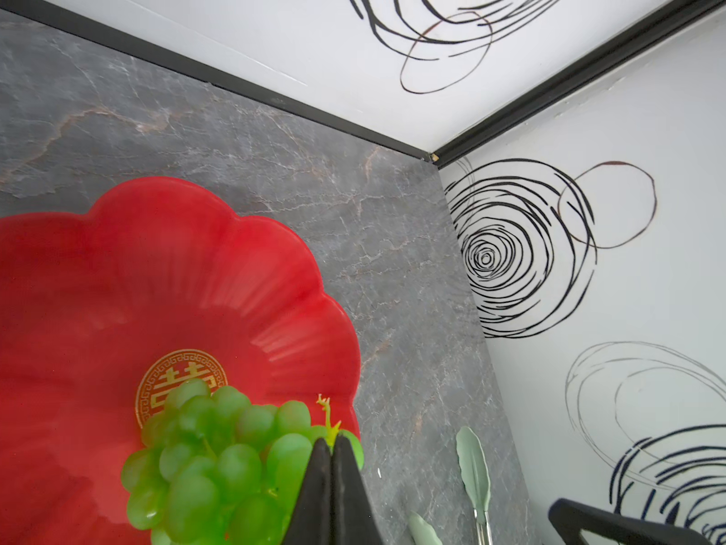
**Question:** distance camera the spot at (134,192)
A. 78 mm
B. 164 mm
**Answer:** B

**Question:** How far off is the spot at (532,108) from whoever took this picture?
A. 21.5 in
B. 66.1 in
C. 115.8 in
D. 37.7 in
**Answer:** A

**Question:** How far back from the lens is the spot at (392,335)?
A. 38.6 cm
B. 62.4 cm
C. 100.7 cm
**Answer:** A

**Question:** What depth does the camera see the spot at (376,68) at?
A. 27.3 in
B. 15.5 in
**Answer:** B

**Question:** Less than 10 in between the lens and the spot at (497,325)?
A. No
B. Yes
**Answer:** A

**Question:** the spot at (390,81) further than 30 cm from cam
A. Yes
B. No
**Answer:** A

